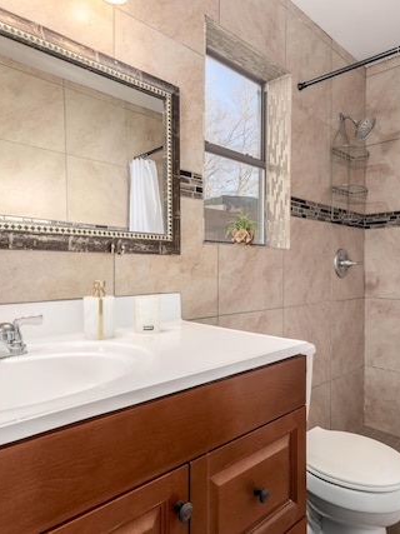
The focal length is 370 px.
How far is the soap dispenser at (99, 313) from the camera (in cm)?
105.0
